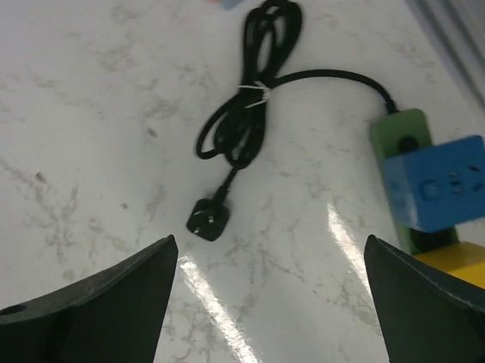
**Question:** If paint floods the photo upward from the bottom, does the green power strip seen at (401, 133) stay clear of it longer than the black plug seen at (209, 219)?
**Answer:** yes

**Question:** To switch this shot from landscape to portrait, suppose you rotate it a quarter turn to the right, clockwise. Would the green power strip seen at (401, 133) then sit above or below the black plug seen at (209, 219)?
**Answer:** below

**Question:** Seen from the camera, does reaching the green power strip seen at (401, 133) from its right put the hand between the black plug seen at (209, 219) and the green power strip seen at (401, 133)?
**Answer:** no

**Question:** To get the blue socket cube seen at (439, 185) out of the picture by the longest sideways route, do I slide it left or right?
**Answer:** left

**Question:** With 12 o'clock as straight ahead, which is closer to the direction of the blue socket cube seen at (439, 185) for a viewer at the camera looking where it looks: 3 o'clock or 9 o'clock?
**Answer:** 3 o'clock

